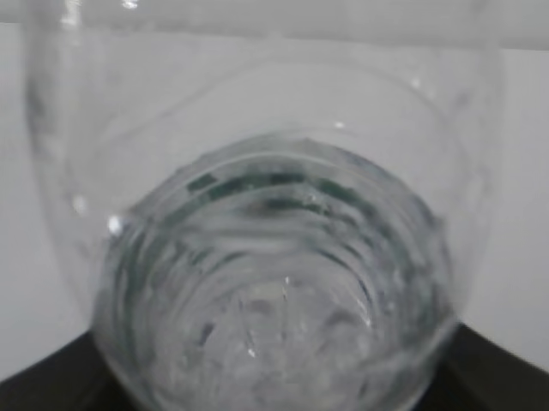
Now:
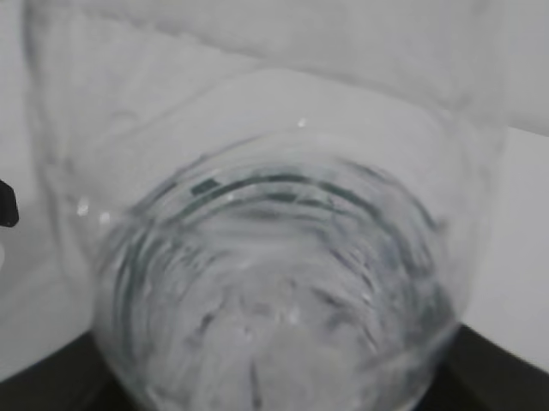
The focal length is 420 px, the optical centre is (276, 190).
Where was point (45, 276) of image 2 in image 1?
out of view
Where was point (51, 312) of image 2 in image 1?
out of view
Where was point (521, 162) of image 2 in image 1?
[413, 68]
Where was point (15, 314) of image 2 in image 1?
out of view
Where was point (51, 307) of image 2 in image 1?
out of view
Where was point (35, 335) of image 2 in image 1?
out of view
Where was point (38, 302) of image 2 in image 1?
out of view
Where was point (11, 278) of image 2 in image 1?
out of view
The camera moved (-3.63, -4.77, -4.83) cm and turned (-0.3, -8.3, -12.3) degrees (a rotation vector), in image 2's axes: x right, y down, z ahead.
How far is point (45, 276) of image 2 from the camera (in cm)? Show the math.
In image 1: out of view, so can't triangulate
Estimated depth ≈ 29.2 cm
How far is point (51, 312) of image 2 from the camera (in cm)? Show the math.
In image 1: out of view, so can't triangulate
Estimated depth ≈ 27.0 cm
